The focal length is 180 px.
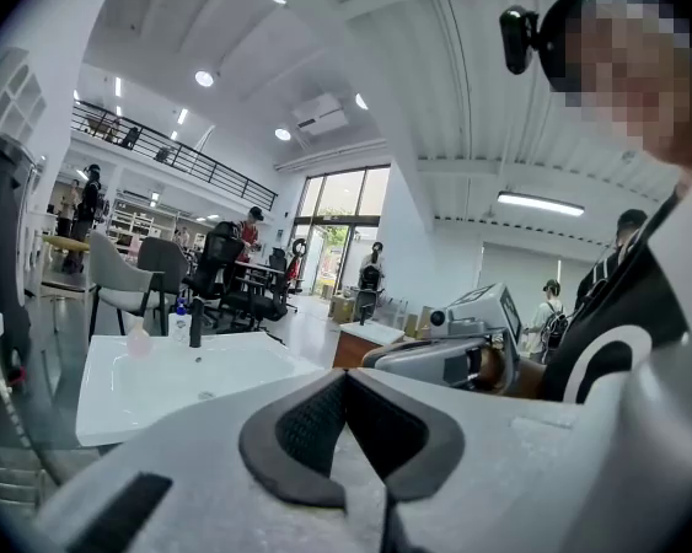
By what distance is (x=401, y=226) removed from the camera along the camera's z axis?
4238mm

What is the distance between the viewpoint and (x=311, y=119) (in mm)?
4341

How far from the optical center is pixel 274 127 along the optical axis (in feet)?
16.88

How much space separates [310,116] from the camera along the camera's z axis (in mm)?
4391

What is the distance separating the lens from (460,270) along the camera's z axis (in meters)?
3.51

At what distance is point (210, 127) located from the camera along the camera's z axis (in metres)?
4.18

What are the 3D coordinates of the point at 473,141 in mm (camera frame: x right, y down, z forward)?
(1415, -1497, 1552)

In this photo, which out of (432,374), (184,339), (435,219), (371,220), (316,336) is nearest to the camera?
(432,374)

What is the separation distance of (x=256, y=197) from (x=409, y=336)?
679.8 cm

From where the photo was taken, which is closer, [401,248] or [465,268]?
[465,268]

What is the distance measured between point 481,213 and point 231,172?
716.0 cm

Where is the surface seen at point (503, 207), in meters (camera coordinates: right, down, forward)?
(2.751, -1.225, 2.572)

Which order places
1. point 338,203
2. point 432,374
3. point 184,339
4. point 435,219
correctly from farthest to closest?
point 338,203, point 435,219, point 184,339, point 432,374

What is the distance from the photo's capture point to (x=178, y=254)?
3.723 feet

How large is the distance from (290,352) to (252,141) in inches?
301.03

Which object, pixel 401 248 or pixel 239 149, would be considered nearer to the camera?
pixel 401 248

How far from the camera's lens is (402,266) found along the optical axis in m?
4.11

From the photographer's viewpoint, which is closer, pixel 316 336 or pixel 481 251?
pixel 316 336

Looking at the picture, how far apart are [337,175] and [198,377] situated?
6756 mm

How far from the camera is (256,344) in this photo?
2.354 ft

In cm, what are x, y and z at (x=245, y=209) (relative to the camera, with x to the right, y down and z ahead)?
(-354.6, -237.8, 586.9)

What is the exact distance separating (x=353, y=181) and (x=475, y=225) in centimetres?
384.9

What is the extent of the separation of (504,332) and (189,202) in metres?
7.54
